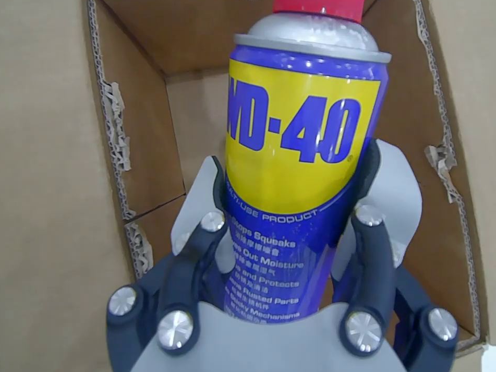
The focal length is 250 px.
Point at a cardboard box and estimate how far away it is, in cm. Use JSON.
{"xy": [91, 111], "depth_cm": 14.2}
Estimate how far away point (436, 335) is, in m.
0.06
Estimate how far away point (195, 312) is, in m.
0.06
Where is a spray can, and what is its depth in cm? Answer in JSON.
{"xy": [308, 75], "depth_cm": 7.5}
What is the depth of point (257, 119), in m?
0.08
